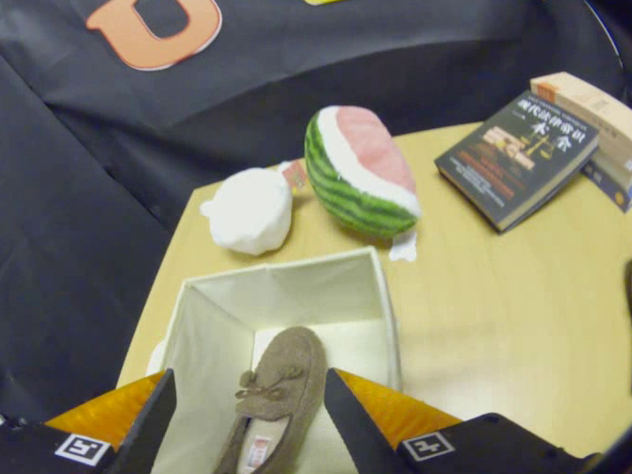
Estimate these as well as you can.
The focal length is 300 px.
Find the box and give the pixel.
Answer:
(214,315)
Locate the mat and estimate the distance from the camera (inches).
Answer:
The camera can't see the mat from here.
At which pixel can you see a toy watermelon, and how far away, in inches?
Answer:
(361,172), 15.1 in
